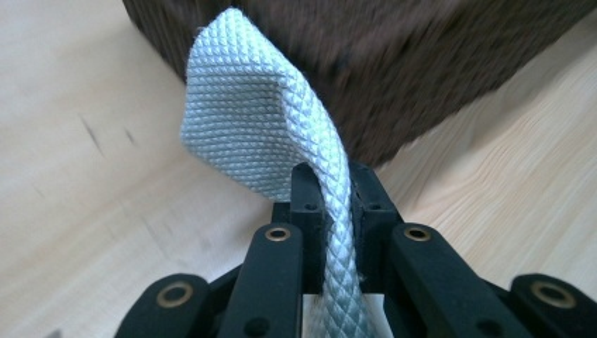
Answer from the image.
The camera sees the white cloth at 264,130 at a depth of 11 centimetres.
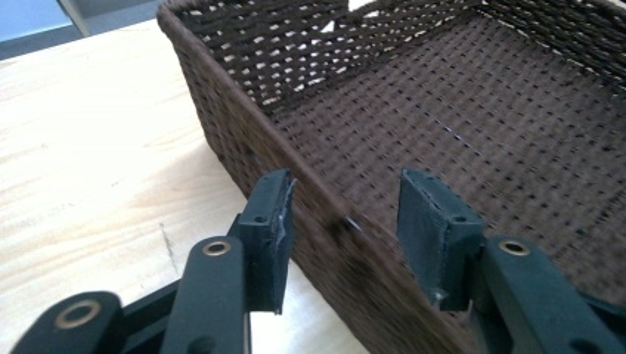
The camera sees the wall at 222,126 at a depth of 21 centimetres.
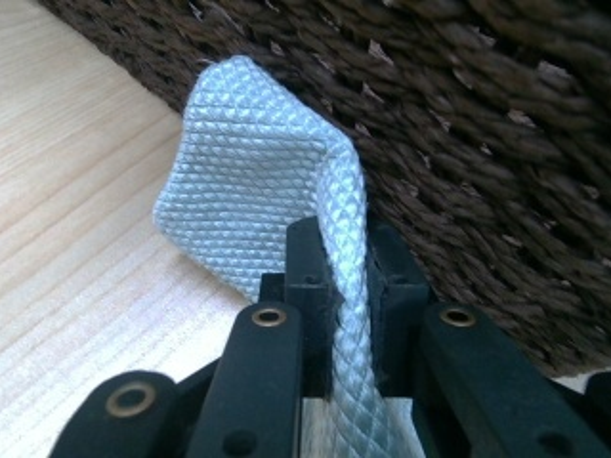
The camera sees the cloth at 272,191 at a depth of 11 centimetres.
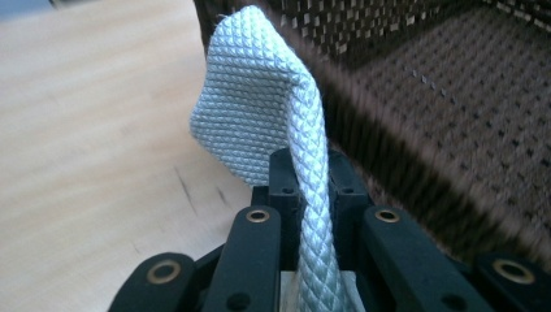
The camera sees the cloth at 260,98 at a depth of 11 centimetres.
